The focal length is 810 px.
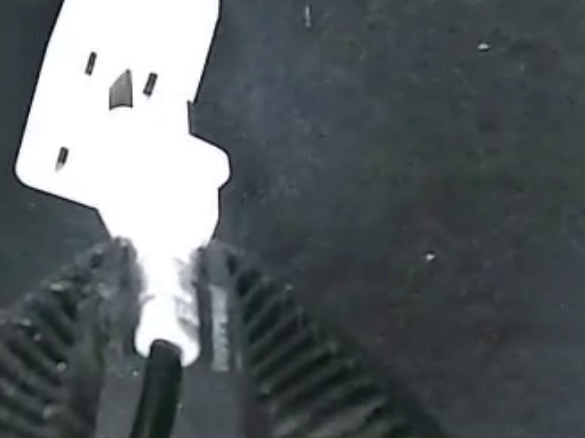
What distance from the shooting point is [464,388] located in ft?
0.718

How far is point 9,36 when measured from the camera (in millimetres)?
162

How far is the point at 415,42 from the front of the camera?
0.553 ft

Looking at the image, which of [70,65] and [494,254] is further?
[494,254]

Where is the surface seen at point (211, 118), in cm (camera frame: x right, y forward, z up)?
(-1.7, 17.5, 2.2)

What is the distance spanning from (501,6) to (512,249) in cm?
5.9

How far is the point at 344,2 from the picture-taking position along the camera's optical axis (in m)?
0.163

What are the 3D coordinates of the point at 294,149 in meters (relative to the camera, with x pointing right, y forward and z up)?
(0.000, 0.180, 0.015)

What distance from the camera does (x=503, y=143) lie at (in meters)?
0.182

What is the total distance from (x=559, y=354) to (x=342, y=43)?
0.101 m

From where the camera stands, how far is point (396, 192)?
0.187 metres

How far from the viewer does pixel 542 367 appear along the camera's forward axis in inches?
8.51

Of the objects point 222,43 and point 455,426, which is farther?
point 455,426

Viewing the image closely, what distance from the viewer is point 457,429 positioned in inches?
8.90

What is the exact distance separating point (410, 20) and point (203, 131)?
49 mm

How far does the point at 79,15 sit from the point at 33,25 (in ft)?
0.050

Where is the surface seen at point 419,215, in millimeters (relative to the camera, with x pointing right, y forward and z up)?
(29, 190, 1)

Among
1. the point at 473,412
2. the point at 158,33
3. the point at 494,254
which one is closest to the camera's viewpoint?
the point at 158,33

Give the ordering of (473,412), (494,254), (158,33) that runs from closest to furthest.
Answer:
(158,33), (494,254), (473,412)

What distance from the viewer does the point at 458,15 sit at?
166 millimetres

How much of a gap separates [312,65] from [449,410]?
0.104m

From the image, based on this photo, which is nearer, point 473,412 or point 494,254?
point 494,254
